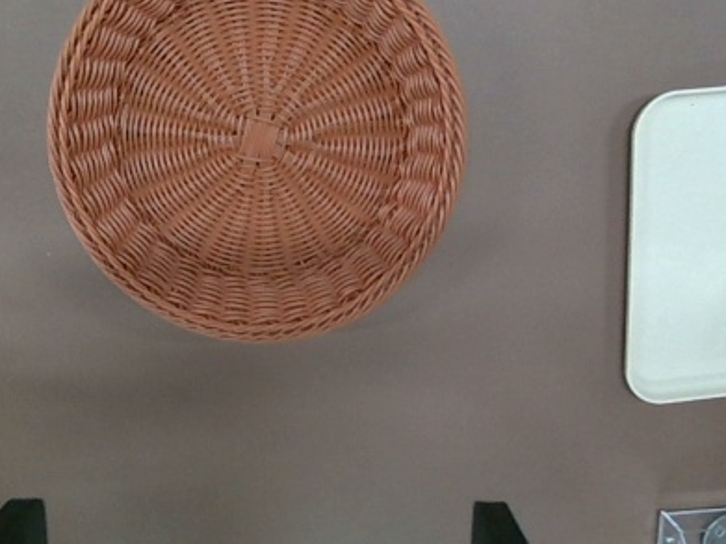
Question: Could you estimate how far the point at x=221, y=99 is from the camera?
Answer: About 535 mm

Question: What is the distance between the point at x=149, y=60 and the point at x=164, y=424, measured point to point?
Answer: About 300 mm

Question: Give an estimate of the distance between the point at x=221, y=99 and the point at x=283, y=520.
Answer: About 372 mm

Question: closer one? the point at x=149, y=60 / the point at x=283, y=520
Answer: The point at x=149, y=60

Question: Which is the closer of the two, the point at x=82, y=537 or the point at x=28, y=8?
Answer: The point at x=28, y=8

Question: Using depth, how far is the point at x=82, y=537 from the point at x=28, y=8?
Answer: About 446 mm

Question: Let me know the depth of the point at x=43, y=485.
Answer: About 610 mm

